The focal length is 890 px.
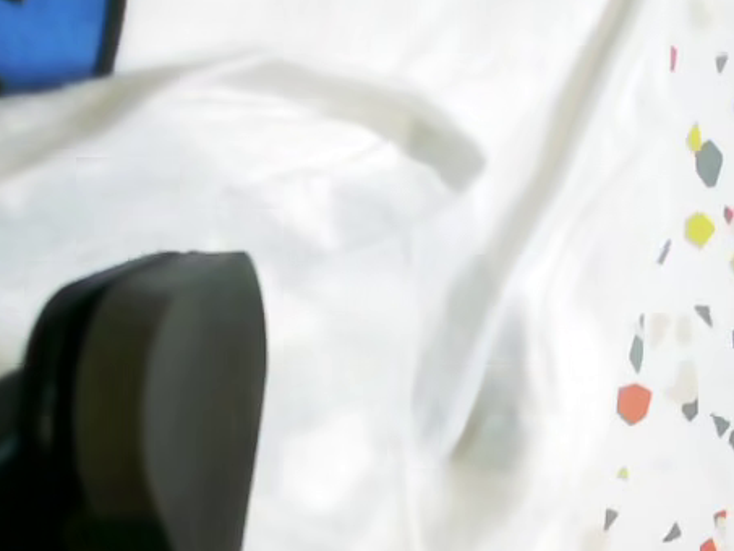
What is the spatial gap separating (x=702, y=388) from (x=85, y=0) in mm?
196

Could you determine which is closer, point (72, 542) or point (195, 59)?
point (72, 542)

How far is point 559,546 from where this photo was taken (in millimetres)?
226

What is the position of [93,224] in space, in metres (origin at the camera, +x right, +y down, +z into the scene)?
(-0.048, -0.009, 0.169)

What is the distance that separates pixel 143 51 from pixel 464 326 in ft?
0.30

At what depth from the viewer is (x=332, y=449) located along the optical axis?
0.631ft

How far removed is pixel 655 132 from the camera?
251mm

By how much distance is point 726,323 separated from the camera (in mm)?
268

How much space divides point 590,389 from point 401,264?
6.9 cm

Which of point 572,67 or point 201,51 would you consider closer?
point 201,51

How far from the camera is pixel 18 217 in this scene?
162 mm

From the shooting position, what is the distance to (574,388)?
231 millimetres

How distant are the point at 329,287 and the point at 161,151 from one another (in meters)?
0.04

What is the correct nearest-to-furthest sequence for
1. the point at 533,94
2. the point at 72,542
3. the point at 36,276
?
the point at 72,542, the point at 36,276, the point at 533,94

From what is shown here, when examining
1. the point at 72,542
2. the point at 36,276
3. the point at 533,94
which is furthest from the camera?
the point at 533,94

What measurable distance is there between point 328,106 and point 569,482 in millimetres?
115

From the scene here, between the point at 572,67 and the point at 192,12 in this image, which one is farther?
the point at 572,67

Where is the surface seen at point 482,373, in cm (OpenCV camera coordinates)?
(2.9, 2.4, 21.6)

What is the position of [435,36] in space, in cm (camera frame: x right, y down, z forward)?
(1.7, -5.5, 20.9)

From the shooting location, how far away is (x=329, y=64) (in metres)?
0.19

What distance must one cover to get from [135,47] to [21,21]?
0.75 inches

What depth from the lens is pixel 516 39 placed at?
223 millimetres

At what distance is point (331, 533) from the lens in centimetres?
19.1
